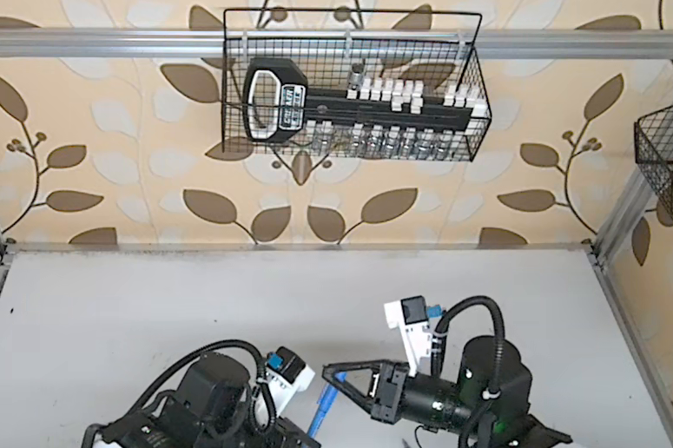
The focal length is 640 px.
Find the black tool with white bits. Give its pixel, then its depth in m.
(394, 98), 0.831 m
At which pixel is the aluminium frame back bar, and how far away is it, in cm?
(424, 42), 91.6 cm
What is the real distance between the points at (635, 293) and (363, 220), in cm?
52.4
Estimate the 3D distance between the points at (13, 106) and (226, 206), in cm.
39.4
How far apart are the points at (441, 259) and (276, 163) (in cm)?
37.3
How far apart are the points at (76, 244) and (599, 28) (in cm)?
95.5
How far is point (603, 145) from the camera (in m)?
1.078
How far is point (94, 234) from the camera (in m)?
1.237
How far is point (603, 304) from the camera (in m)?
1.137
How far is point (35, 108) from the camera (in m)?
1.039
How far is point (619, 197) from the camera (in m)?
1.161
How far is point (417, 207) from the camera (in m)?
1.186
